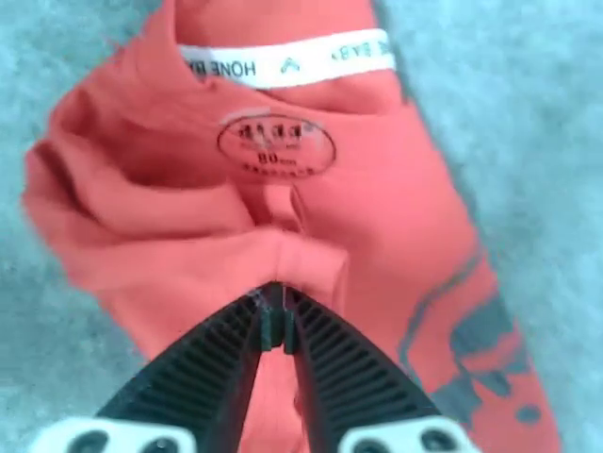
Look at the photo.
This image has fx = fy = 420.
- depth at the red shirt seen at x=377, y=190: 5.1 inches
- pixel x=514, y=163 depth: 5.5 inches
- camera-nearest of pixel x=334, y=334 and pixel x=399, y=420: pixel x=399, y=420
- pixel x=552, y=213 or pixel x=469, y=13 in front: pixel x=469, y=13
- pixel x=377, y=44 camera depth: 4.5 inches
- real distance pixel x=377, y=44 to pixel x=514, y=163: 2.4 inches
